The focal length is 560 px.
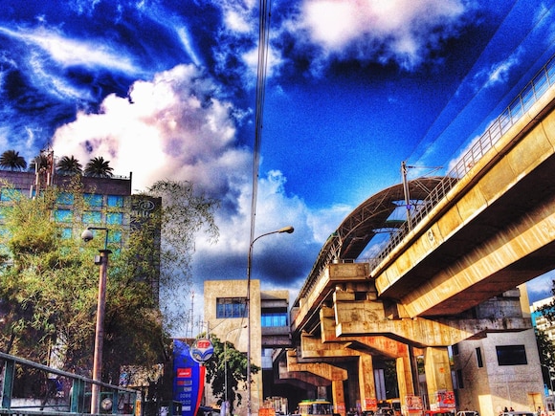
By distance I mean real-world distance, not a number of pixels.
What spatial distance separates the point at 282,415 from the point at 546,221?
215 feet

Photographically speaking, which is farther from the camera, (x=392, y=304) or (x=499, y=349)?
(x=499, y=349)

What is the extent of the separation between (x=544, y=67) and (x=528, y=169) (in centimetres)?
314

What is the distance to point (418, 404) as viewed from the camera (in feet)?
136

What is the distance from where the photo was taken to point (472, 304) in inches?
1246

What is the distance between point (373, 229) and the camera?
43.7 metres

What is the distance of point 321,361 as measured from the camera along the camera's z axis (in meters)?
63.4

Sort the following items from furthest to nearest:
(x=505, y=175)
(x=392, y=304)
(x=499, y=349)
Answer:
(x=499, y=349)
(x=392, y=304)
(x=505, y=175)

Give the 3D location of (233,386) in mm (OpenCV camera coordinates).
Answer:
(-5042, 20718, 64404)

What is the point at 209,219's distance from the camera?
2894 centimetres

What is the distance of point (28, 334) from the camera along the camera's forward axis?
985 inches

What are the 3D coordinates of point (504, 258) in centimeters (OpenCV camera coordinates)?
(933, 208, 2291)

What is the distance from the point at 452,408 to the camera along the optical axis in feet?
116

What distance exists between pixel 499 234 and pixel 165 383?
28404 mm

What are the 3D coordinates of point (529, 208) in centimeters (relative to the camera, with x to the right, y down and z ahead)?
(922, 0, 2041)

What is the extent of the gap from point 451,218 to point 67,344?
17800 millimetres

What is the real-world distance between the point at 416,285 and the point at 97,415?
2545cm

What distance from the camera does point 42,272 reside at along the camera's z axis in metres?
25.5

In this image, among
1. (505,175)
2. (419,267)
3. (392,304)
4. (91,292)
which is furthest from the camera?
(392,304)

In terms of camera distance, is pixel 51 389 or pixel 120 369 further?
pixel 120 369

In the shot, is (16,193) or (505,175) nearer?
(505,175)

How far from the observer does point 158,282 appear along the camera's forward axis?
28.3m

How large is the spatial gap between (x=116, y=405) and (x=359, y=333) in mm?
25620
